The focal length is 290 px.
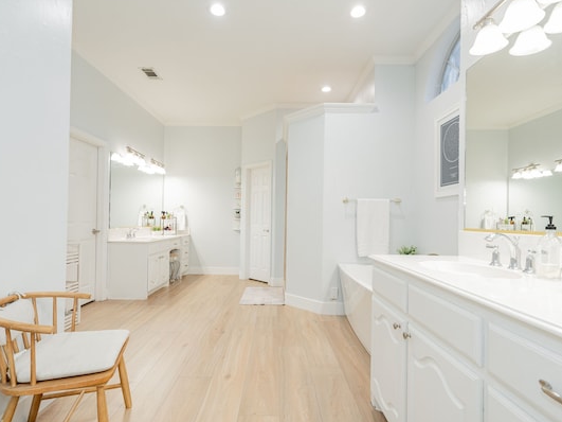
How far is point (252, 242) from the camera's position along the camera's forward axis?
5269 mm

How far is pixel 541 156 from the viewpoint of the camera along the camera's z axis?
4.39 ft

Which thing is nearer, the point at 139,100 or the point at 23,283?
the point at 23,283

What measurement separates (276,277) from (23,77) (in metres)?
3.99

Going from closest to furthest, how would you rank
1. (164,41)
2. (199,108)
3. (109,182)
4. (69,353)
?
(69,353)
(164,41)
(109,182)
(199,108)

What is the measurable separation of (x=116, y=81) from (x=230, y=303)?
3442 mm

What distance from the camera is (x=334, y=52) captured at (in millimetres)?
3410

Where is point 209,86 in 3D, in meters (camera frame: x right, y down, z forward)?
(-1.06, -1.81, 4.23)

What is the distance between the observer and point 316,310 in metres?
3.39

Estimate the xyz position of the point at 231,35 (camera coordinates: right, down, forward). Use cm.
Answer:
(-53, -185, 308)

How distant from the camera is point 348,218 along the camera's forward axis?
3.41 metres

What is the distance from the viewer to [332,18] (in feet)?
9.32

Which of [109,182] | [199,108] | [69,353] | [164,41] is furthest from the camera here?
[199,108]

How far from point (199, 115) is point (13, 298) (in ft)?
15.1

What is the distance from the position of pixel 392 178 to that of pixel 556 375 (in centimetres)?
302

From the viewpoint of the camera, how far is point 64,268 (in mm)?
1682

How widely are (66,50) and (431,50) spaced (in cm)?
330

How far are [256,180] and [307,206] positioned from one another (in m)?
1.98

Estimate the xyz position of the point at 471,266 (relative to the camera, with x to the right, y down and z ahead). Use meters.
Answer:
(0.98, 0.29, 1.51)

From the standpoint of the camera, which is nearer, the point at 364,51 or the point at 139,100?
the point at 364,51

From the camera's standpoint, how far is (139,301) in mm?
3712

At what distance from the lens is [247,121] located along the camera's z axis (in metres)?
5.32
